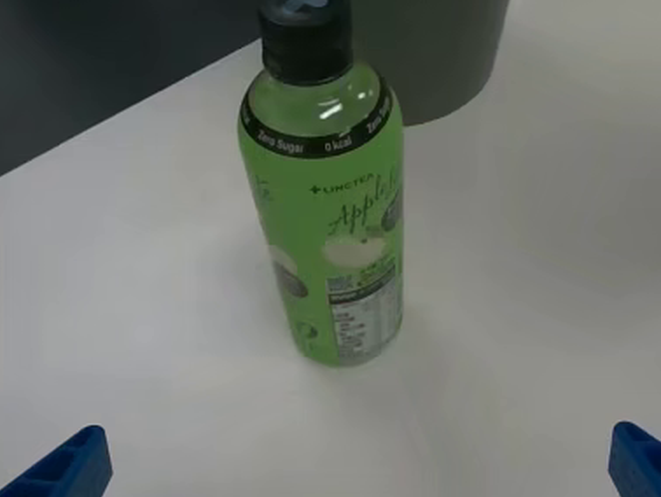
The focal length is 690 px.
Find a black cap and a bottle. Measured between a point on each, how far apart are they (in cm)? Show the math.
Black cap: pixel (301, 28), depth ≈ 21.1 cm
Bottle: pixel (322, 153), depth ≈ 23.8 cm
Difference across the image ≈ 3.5 cm
Depth difference = 23.8 − 21.1 = 2.7 cm
Total distance = √(difference across the image² + depth difference²) = √(3.5² + 2.7²) = 4.4 cm
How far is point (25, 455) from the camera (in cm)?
35.1
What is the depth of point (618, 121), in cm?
46.0
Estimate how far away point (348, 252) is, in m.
0.28
